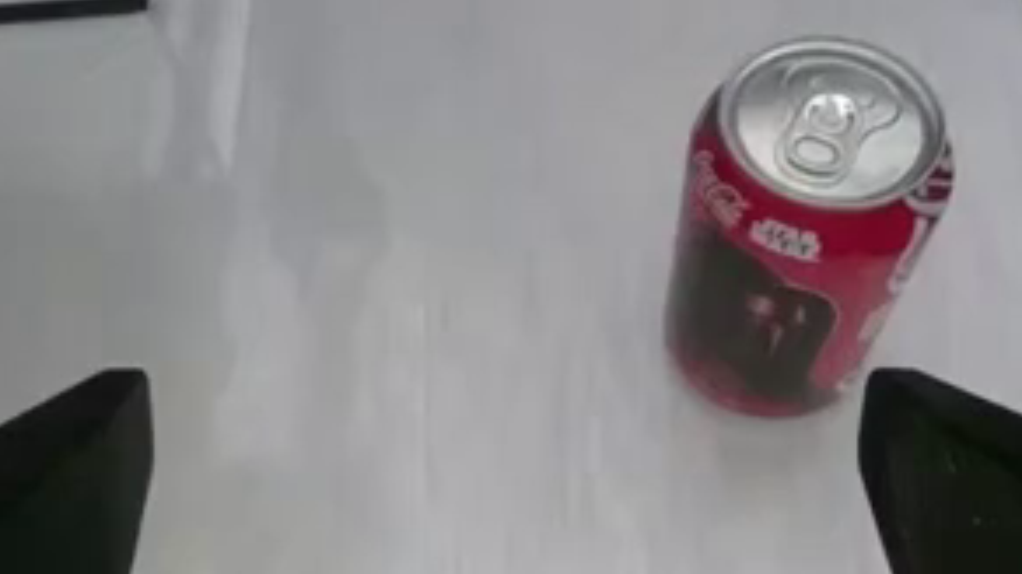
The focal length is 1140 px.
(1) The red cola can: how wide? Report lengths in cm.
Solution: 6.1 cm
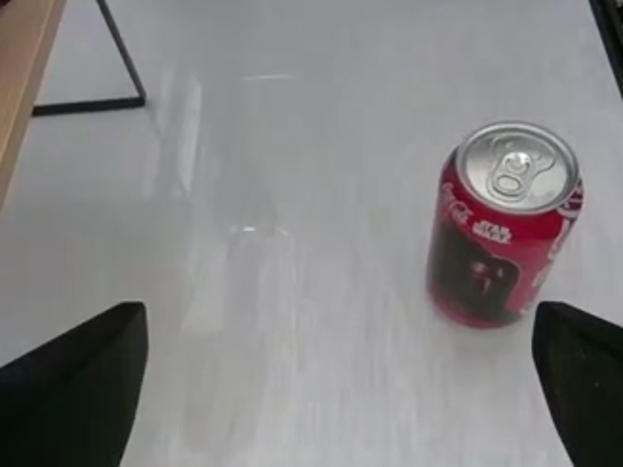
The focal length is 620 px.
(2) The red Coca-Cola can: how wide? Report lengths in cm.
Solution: 6.1 cm
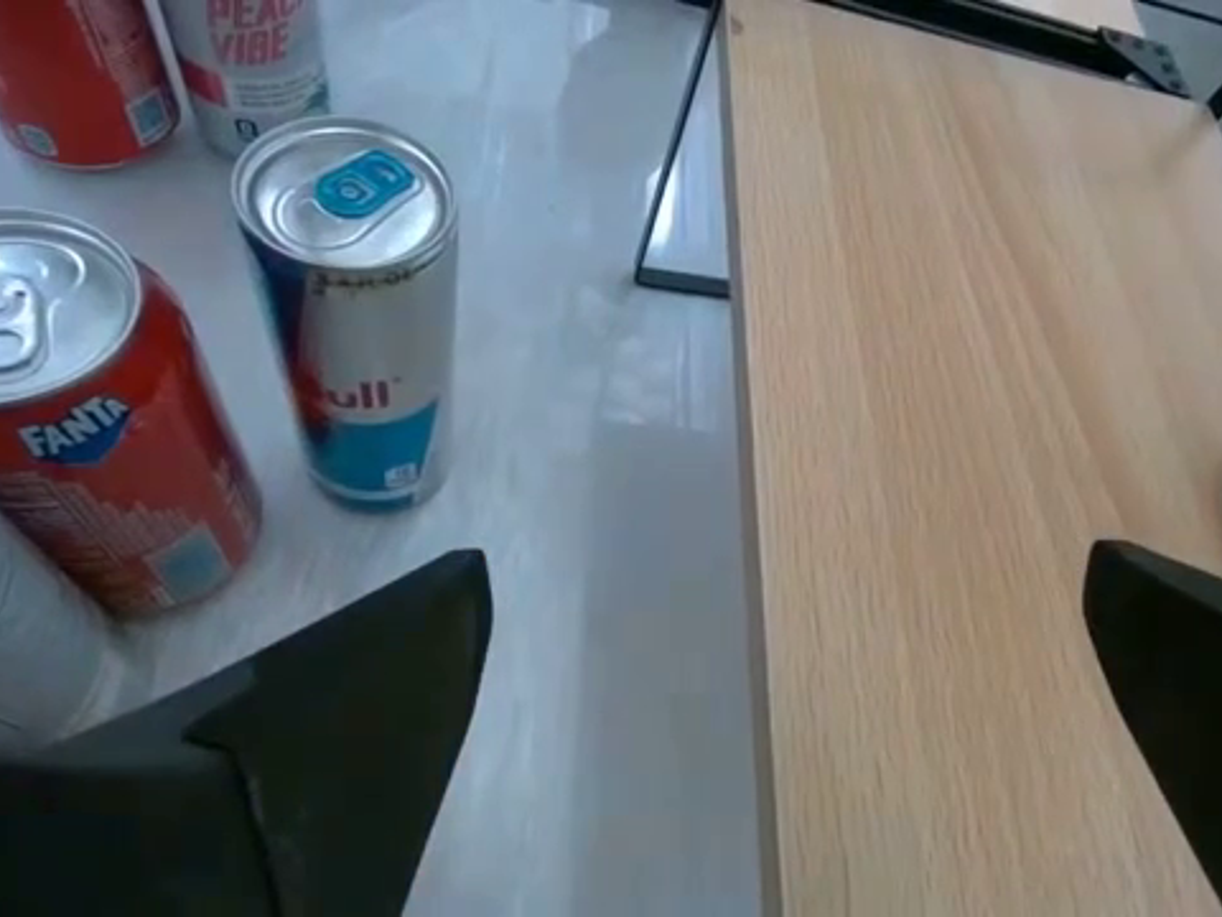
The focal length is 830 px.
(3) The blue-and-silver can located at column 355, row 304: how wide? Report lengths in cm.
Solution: 5.0 cm
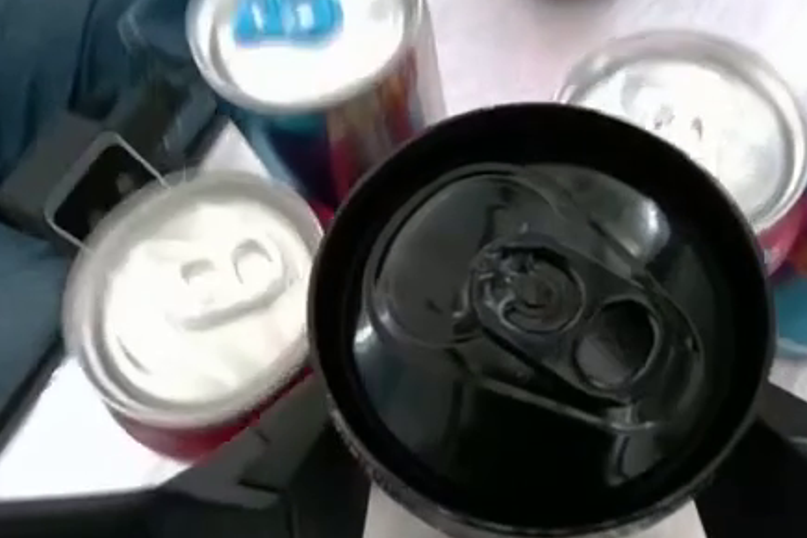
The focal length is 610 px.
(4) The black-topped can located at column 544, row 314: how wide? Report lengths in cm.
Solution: 5.9 cm
